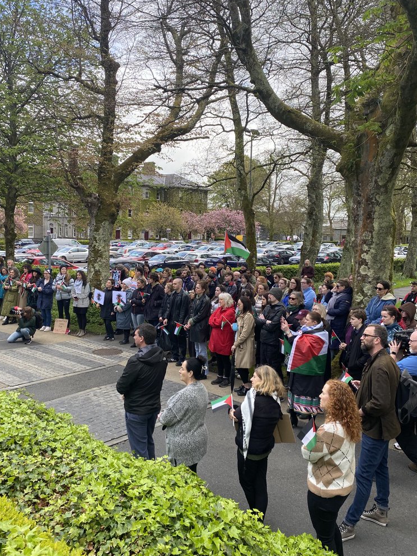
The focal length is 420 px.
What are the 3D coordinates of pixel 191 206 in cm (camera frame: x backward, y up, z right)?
(-6074, 1023, -243)

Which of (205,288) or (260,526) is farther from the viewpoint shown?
(205,288)

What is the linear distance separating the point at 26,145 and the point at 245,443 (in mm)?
17171

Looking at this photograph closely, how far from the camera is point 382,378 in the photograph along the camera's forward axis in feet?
14.4

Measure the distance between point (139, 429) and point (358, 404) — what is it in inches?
101

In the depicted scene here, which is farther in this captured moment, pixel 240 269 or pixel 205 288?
pixel 240 269

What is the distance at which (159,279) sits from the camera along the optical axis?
12089 mm

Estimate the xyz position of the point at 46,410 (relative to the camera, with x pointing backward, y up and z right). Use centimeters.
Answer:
(-474, -149, -183)

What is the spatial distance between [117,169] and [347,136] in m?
9.50

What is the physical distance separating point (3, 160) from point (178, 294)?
42.5 ft

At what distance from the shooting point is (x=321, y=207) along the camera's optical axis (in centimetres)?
2165

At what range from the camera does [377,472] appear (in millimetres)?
4600

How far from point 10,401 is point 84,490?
7.56ft

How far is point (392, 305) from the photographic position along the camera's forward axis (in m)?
6.82

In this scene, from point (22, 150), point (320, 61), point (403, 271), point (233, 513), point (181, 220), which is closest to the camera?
point (233, 513)

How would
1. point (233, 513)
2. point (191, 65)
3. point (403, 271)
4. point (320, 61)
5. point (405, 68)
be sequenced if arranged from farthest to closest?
point (403, 271) → point (320, 61) → point (191, 65) → point (405, 68) → point (233, 513)

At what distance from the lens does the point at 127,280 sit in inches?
496

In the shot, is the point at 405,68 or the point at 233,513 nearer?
the point at 233,513

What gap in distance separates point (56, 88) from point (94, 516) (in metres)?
19.8

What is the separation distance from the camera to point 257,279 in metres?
11.0

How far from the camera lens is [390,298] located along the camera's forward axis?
8229 mm

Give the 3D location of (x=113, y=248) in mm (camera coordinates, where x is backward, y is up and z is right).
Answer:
(-42728, 2958, -9618)

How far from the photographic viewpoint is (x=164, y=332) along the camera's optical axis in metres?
10.4
